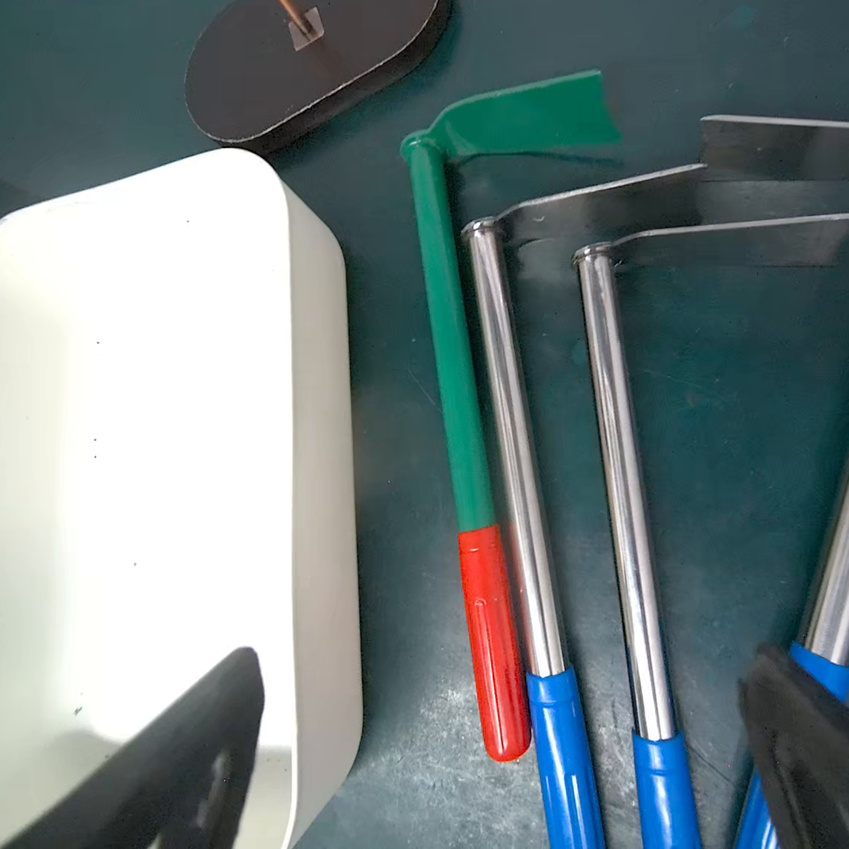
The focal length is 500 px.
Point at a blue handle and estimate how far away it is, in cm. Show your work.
Pixel: (564, 748)
Edges: (538, 765), (591, 757)
Size in pixels = sqrt((591 - 538)^2 + (765 - 757)^2) = 54 px
True size ≈ 2.7 cm
Distance = focal length * true size / size in pixels = 500 * 2.7 / 54 = 25.0 cm
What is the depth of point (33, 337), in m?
0.35
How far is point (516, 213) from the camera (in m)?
0.29
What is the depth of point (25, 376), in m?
0.35
